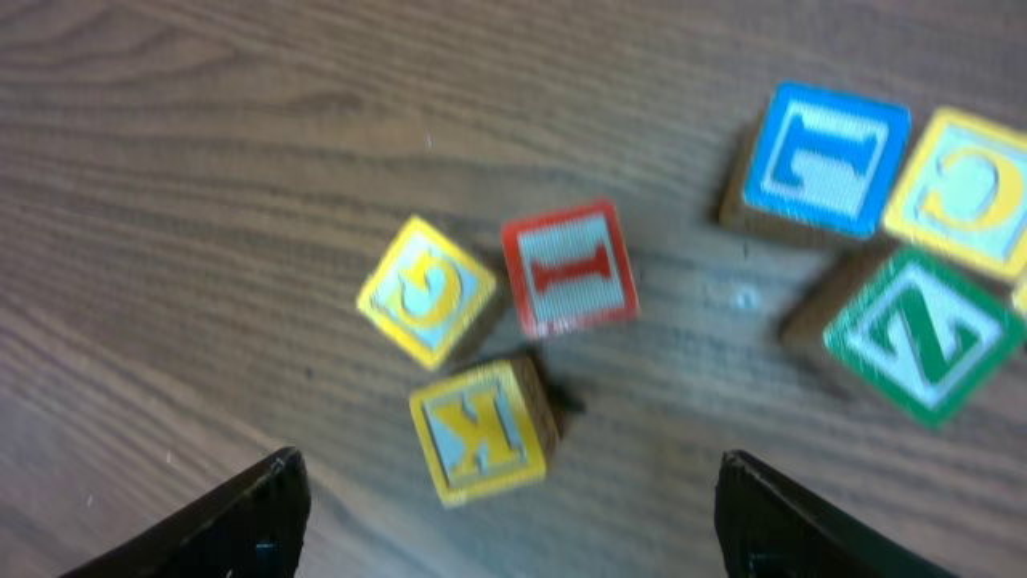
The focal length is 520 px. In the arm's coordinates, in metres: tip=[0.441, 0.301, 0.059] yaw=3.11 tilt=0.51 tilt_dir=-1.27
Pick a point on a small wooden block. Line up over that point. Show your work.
Small wooden block: at (483, 416)
Going straight down, the gripper lands at: (534, 435)
Gap right in the image: about -0.013 m
Gap up in the image: about 0.005 m
Image right, in the arm's axes = (cos(yaw), sin(yaw)) = (cos(3.11), sin(3.11)) = (-1.000, 0.032)
Image up, in the arm's axes = (-sin(yaw), cos(yaw)) = (-0.032, -1.000)
Move = gap right * image right + gap up * image up = -0.013 * (-1.000, 0.032) + 0.005 * (-0.032, -1.000) = (0.013, -0.005) m
New position = tip + move = (0.441, 0.301) + (0.013, -0.005) = (0.454, 0.296) m
Length of the move = sqrt(0.013^2 + (-0.005)^2) = 0.014 m
Lined up before moving (within 0.02 m)? 0.014 < 0.02, so yes
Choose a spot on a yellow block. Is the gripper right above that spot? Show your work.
Yellow block: at (429, 288)
Going straight down, the gripper lands at: (534, 435)
Gap right in the image: about -0.028 m
Gap up in the image: about 0.037 m
Image right, in the arm's axes = (cos(yaw), sin(yaw)) = (cos(3.11), sin(3.11)) = (-1.000, 0.032)
Image up, in the arm's axes = (-sin(yaw), cos(yaw)) = (-0.032, -1.000)
Move = gap right * image right + gap up * image up = -0.028 * (-1.000, 0.032) + 0.037 * (-0.032, -1.000) = (0.027, -0.038) m
New position = tip + move = (0.441, 0.301) + (0.027, -0.038) = (0.468, 0.263) m
Length of the move = sqrt(0.027^2 + (-0.038)^2) = 0.047 m
Lined up (within 0.02 m)? 0.047 >= 0.02, so no
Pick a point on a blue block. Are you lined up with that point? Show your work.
Blue block: at (832, 135)
Going straight down, the gripper lands at: (534, 435)
Gap right in the image: about 0.069 m
Gap up in the image: about 0.071 m
Image right, in the arm's axes = (cos(yaw), sin(yaw)) = (cos(3.11), sin(3.11)) = (-1.000, 0.032)
Image up, in the arm's axes = (-sin(yaw), cos(yaw)) = (-0.032, -1.000)
Move = gap right * image right + gap up * image up = 0.069 * (-1.000, 0.032) + 0.071 * (-0.032, -1.000) = (-0.071, -0.069) m
New position = tip + move = (0.441, 0.301) + (-0.071, -0.069) = (0.370, 0.232) m
Length of the move = sqrt((-0.071)^2 + (-0.069)^2) = 0.099 m
Lined up (within 0.02 m)? 0.099 >= 0.02, so no
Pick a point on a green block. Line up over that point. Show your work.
Green block: at (925, 334)
Going straight down, the gripper lands at: (534, 435)
Gap right in the image: about 0.086 m
Gap up in the image: about 0.027 m
Image right, in the arm's axes = (cos(yaw), sin(yaw)) = (cos(3.11), sin(3.11)) = (-1.000, 0.032)
Image up, in the arm's axes = (-sin(yaw), cos(yaw)) = (-0.032, -1.000)
Move = gap right * image right + gap up * image up = 0.086 * (-1.000, 0.032) + 0.027 * (-0.032, -1.000) = (-0.087, -0.024) m
New position = tip + move = (0.441, 0.301) + (-0.087, -0.024) = (0.354, 0.277) m
Length of the move = sqrt((-0.087)^2 + (-0.024)^2) = 0.090 m
Lined up before moving (within 0.02 m)? 0.090 >= 0.02, so no
